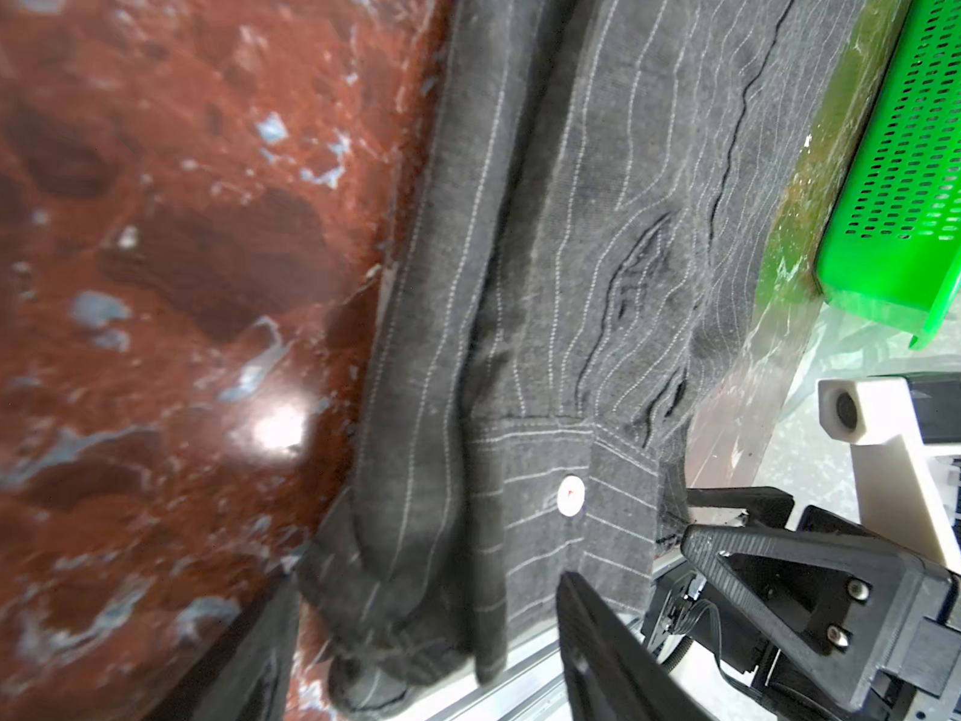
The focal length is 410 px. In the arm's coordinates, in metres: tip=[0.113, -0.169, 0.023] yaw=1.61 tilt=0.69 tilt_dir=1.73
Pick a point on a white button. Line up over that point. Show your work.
White button: at (572, 493)
Where the gripper would land: (413, 590)
Offset right in the image ≈ 0.056 m
Offset up in the image ≈ 0.002 m
Image right, in the arm's axes = (cos(yaw), sin(yaw)) = (cos(1.61), sin(1.61)) = (-0.039, 0.999)
Image up, in the arm's axes = (-sin(yaw), cos(yaw)) = (-0.999, -0.039)
Move = offset right × image right + offset up × image up = 0.056 × (-0.039, 0.999) + 0.002 × (-0.999, -0.039) = (-0.004, 0.056) m
New position = tip + move = (0.113, -0.169) + (-0.004, 0.056) = (0.109, -0.113) m
Length of the move = √((-0.004)² + 0.056²) = 0.056 m
Lined up to begin with (within 0.02 m)? 0.056 ≥ 0.02, so no
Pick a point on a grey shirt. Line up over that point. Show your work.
Grey shirt: at (625, 117)
Where the gripper would land: (413, 590)
Offset right in the image ≈ 0.074 m
Offset up in the image ≈ 0.098 m
Image right, in the arm's axes = (cos(yaw), sin(yaw)) = (cos(1.61), sin(1.61)) = (-0.039, 0.999)
Image up, in the arm's axes = (-sin(yaw), cos(yaw)) = (-0.999, -0.039)
Move = offset right × image right + offset up × image up = 0.074 × (-0.039, 0.999) + 0.098 × (-0.999, -0.039) = (-0.101, 0.070) m
New position = tip + move = (0.113, -0.169) + (-0.101, 0.070) = (0.012, -0.099) m
Length of the move = √((-0.101)² + 0.070²) = 0.123 m
Lined up to begin with (within 0.02 m)? 0.123 ≥ 0.02, so no
